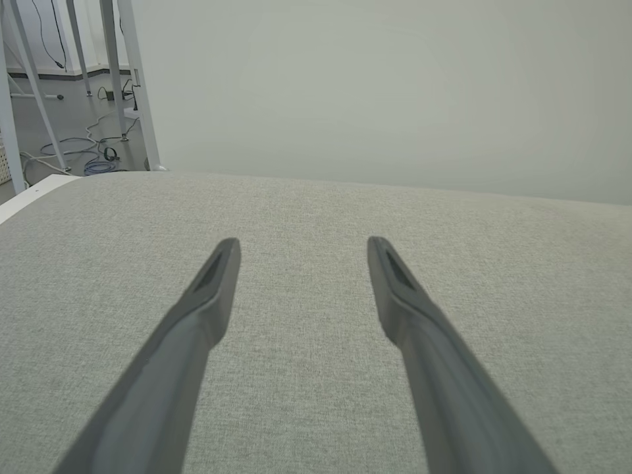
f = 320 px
camera depth of point (279, 327): 25.2 cm
camera depth of point (464, 112): 63.1 cm
camera depth of point (474, 265): 33.4 cm
